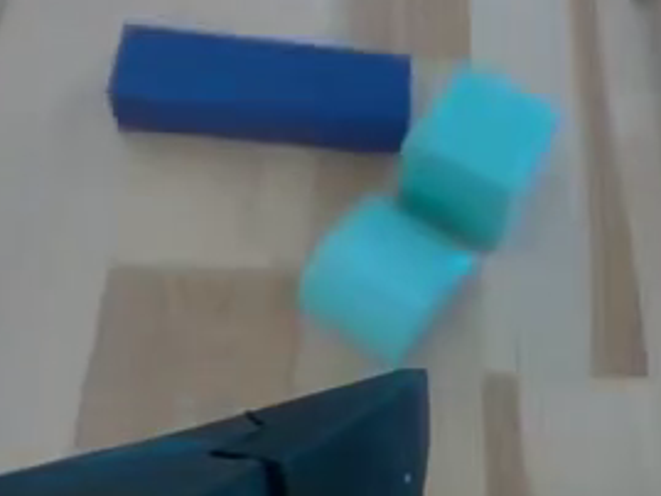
Of the point at column 357, row 290 and the blue bar seen at column 261, row 84, which lies nearer to the camera? Use a full sentence.

Between the point at column 357, row 290 and the blue bar seen at column 261, row 84, the one more in the foreground is the point at column 357, row 290.

Depth of the point at column 40, row 214 from the viewer? Use a full sentence.

The estimated depth of the point at column 40, row 214 from the camera is 220 millimetres.

Next: the point at column 52, row 30 or the point at column 524, row 403, which is closer to the camera? Use a full sentence.

Looking at the point at column 52, row 30 and the point at column 524, row 403, the camera sits closer to the point at column 524, row 403.

depth from camera for the point at column 141, row 352
Use a full sentence.

The range from the camera to the point at column 141, row 352 is 201 millimetres.

